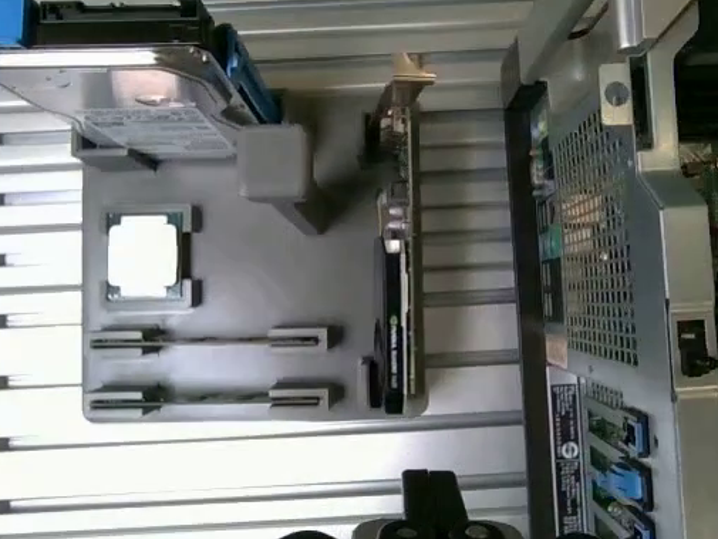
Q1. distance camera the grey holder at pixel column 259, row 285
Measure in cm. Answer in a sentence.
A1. The distance from the camera to the grey holder at pixel column 259, row 285 is 35.8 centimetres.

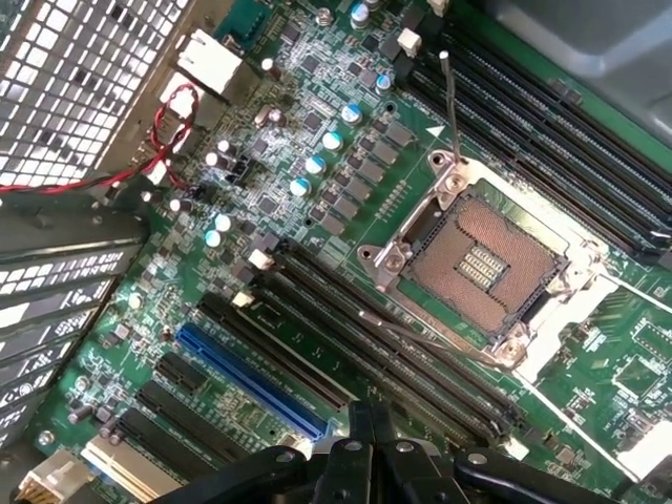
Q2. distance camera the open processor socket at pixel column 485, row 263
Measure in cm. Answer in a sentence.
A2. The distance from the camera to the open processor socket at pixel column 485, row 263 is 19.9 centimetres.

